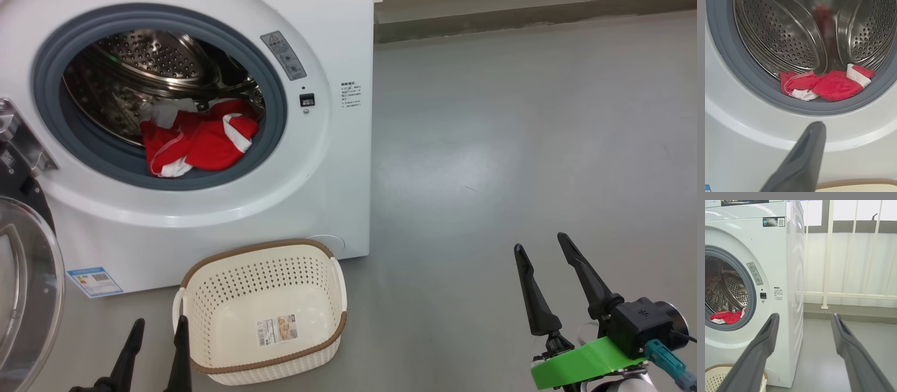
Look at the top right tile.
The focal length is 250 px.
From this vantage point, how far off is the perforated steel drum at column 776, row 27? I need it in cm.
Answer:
I'd estimate 75.6 centimetres.
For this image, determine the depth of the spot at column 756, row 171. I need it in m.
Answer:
Somewhere near 0.531 metres.
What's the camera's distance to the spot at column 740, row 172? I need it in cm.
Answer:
The camera is 53.4 centimetres from the spot at column 740, row 172.
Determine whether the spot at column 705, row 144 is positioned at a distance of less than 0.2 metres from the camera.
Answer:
No.
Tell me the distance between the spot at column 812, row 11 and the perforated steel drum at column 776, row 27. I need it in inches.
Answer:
Roughly 4.5 inches.
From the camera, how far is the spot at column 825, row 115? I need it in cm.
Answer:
The camera is 47.3 centimetres from the spot at column 825, row 115.
